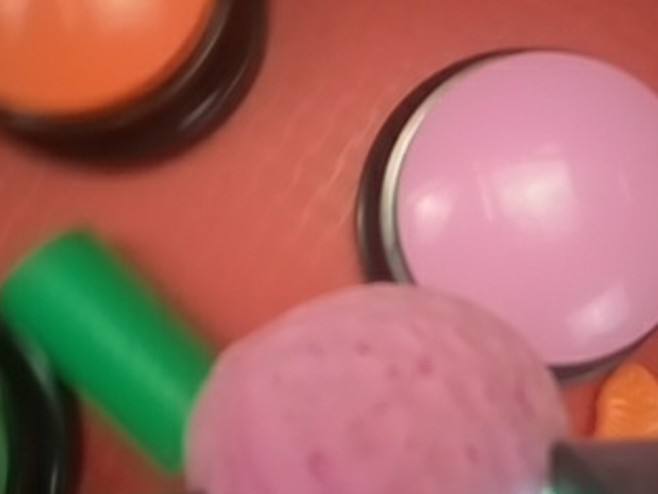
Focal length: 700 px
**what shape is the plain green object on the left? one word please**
cylinder

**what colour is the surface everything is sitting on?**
the surface is a reddish colour.

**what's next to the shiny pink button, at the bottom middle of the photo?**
a rounded pink thing with little pits in it is next to the button.

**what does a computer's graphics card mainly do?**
it does the calculations needed to draw images on the screen.

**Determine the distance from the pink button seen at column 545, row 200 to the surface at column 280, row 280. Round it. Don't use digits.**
Seven centimetres.

